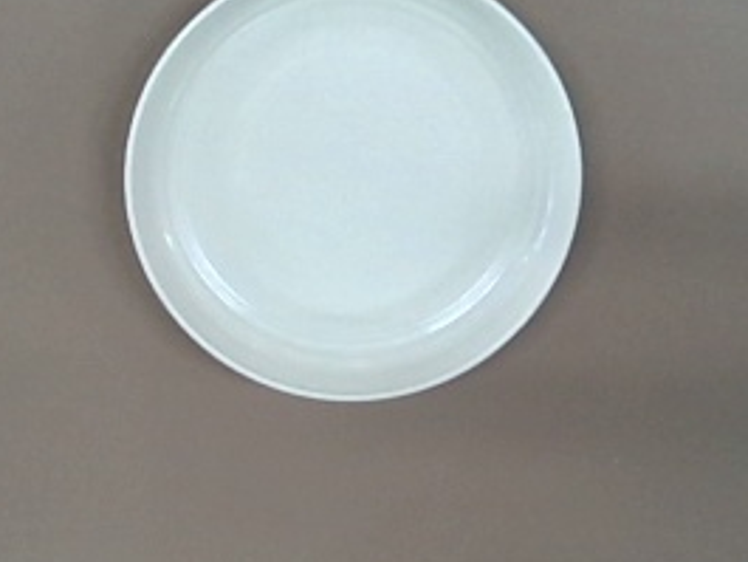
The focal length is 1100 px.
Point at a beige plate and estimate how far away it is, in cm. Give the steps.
Position in the image: (357, 176)
Opposite edges: (125, 179), (582, 179)
Size in pixels = 582 - 125 = 457 px
Real size ≈ 19.9 cm
Depth = focal length · real size / size in pixels = 1100 · 19.9 / 457 = 47.9 cm
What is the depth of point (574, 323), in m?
0.52
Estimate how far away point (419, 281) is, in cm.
51.0
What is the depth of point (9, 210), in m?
0.50
